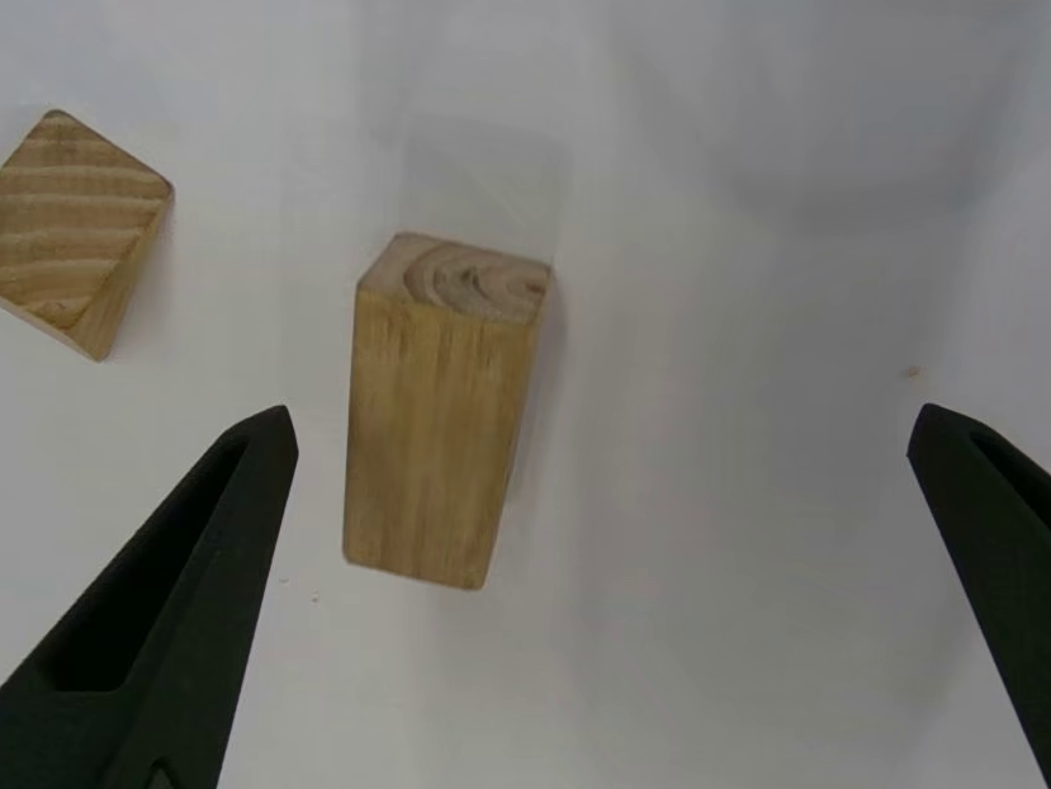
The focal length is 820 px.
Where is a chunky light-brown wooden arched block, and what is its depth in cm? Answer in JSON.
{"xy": [435, 407], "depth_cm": 13.9}
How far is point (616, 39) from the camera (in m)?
0.132
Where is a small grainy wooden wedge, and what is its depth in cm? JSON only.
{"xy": [57, 231], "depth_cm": 14.7}
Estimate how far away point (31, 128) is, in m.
0.151
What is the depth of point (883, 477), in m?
0.174
